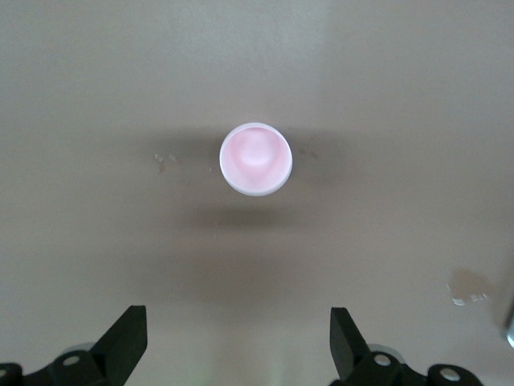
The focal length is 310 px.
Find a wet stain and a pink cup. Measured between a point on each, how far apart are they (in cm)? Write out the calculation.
Wet stain: at (468, 285), depth ≈ 50.2 cm
Pink cup: at (255, 157), depth ≈ 39.5 cm
Gap across the image ≈ 39.6 cm
Depth gap = 50.2 - 39.5 = 10.7 cm
Distance = √(gap across the image² + depth gap²) = √(39.6² + 10.7²) = 41.0 cm
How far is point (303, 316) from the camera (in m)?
0.509
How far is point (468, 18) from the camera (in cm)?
36.6
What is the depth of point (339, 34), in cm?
36.6
